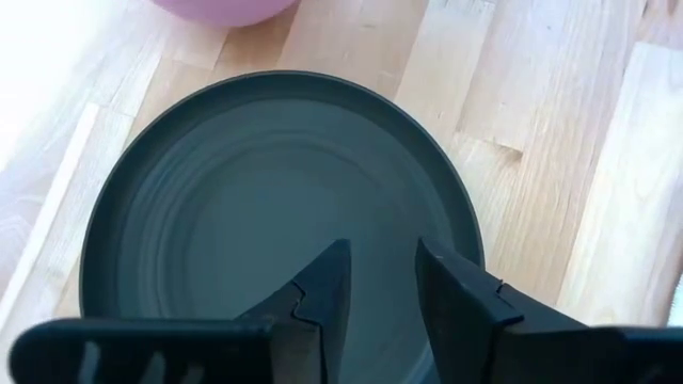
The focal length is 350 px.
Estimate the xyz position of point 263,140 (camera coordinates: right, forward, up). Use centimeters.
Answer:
(-5.8, 24.5, 3.9)

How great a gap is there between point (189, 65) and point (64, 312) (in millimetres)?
209

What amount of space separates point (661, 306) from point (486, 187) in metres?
0.128

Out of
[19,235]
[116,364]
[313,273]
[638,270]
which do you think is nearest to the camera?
[116,364]

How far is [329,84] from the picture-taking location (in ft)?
0.742

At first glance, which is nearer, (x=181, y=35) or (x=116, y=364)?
(x=116, y=364)

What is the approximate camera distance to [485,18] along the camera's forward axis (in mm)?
251

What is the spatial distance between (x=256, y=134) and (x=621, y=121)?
0.250m

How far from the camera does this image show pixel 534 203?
0.230 m

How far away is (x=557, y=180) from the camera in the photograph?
0.754 feet

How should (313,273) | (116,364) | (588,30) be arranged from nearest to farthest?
1. (116,364)
2. (313,273)
3. (588,30)

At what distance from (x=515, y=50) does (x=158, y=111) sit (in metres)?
0.272

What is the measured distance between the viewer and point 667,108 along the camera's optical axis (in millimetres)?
228

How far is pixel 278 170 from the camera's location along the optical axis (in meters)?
0.243

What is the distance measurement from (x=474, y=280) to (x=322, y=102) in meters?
0.185

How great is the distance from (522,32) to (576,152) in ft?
0.307

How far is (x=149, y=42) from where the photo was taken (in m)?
0.278

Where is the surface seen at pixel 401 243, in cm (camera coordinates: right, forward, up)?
(3.7, 22.5, -3.1)

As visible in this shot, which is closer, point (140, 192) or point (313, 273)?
point (313, 273)

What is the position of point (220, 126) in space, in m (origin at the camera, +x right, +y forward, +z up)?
(-0.088, 0.245, 0.049)

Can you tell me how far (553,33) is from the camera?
24.4 cm

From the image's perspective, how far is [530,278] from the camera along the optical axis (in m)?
0.224

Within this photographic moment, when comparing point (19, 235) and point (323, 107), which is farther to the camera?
point (19, 235)
